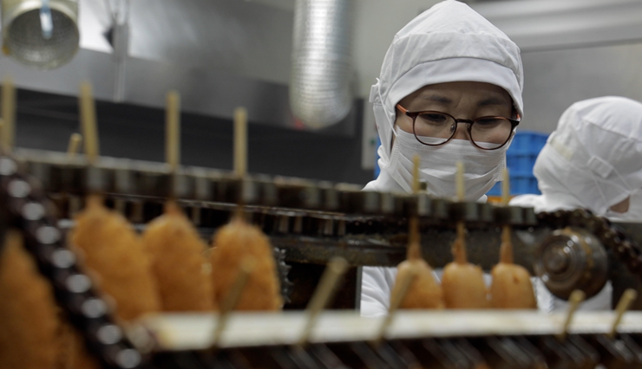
The longest visible dimension of the round eyeglasses located at (448, 127) is 0.14m.
Taking its longest dimension, the black eyeglass frame located at (456, 121) measures about 0.14m.
